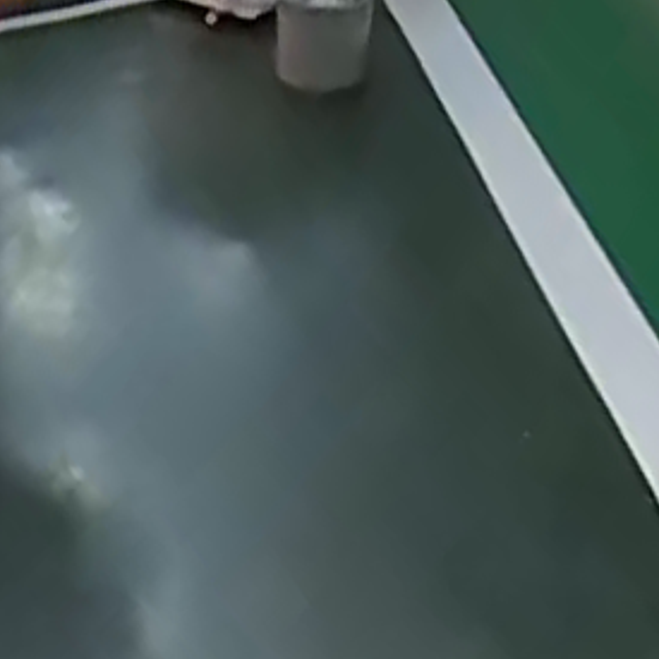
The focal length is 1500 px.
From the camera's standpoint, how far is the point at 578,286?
0.705 metres

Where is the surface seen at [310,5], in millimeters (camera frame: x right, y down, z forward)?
(-10, -174, 820)

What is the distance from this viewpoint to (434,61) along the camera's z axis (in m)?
0.834

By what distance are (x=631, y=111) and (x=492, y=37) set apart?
0.802 feet

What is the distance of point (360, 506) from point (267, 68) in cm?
32.3

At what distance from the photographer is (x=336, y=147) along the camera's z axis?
806mm

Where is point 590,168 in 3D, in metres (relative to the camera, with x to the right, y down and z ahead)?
(0.296, -0.181, 1.719)

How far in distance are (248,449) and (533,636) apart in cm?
15.2

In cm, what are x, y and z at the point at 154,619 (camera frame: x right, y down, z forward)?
(-6.2, 10.4, 53.3)

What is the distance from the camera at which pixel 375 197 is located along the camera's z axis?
2.538 ft

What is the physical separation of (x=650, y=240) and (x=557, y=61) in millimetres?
304

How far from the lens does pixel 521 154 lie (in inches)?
31.14

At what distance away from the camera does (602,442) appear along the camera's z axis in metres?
0.609

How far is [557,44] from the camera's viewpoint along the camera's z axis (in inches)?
64.10

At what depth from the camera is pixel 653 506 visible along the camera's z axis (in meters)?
0.565

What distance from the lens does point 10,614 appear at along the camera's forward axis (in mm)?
526
